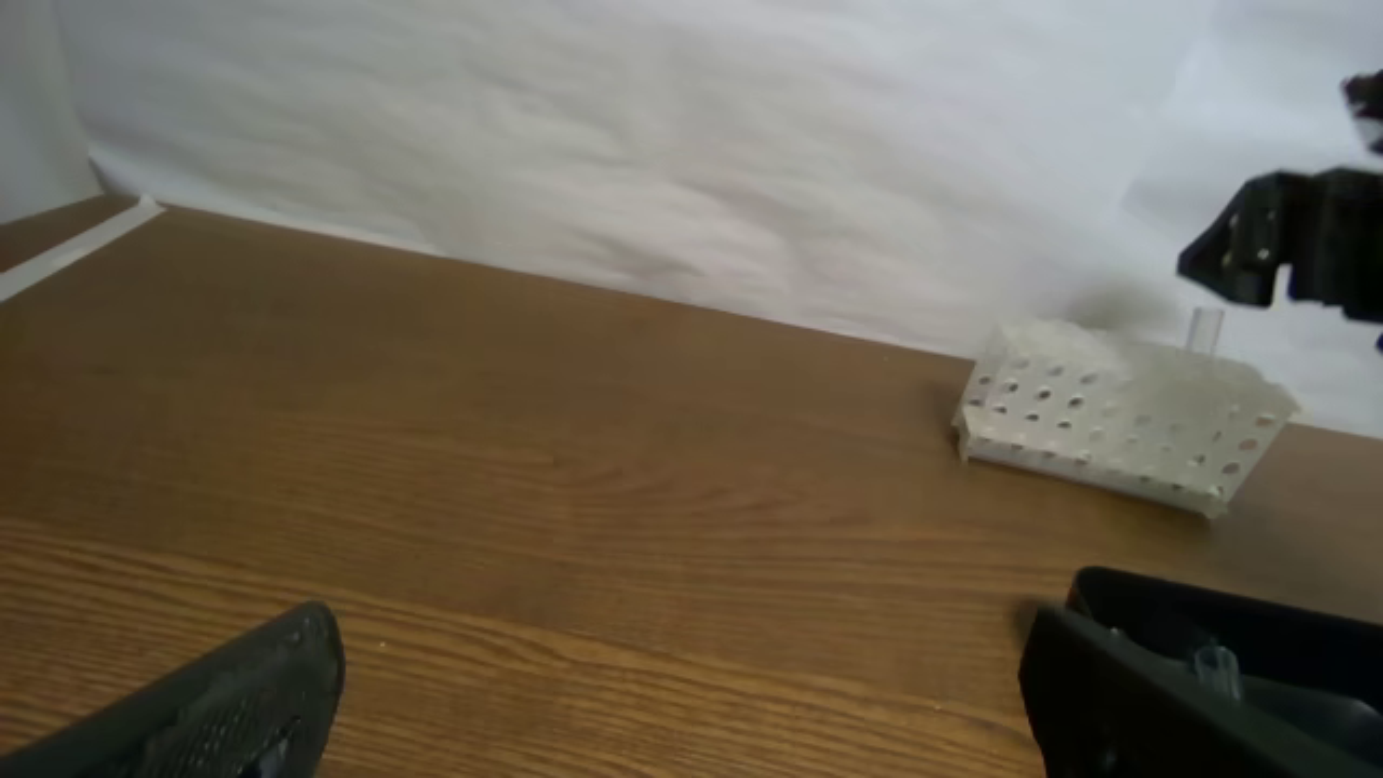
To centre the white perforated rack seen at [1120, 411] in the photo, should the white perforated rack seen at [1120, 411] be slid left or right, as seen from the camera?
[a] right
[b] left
b
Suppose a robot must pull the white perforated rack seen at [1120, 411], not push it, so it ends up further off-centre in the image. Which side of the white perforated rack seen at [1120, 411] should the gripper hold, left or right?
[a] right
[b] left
a
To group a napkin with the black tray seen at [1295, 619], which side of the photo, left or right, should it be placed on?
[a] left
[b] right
b
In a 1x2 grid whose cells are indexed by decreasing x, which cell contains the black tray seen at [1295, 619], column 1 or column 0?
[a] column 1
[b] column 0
b
